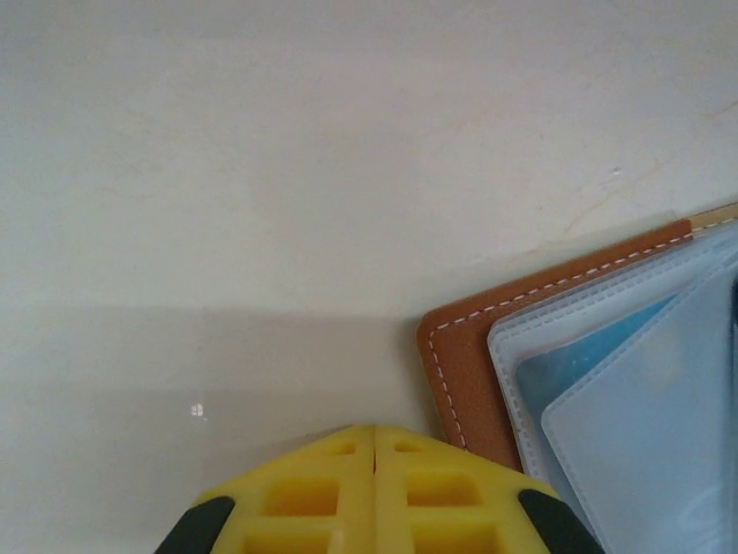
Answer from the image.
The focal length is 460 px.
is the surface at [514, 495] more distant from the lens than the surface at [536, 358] no
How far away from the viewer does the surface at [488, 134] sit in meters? 0.082m
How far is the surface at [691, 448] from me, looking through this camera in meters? 0.093m
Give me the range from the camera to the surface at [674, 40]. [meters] 0.082m
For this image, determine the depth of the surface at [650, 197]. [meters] 0.087m
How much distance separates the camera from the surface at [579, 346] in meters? 0.085m
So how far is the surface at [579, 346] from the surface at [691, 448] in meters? 0.036m
